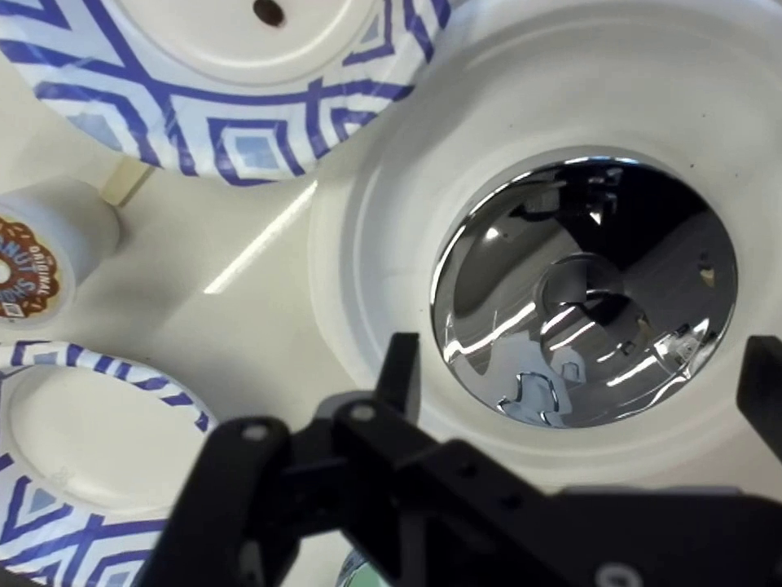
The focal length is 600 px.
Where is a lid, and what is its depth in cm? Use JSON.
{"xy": [586, 275], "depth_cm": 24.5}
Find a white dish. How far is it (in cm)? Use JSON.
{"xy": [695, 84], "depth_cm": 22.1}
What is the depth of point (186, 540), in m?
0.083
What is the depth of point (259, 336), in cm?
27.2
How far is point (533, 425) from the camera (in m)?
0.276
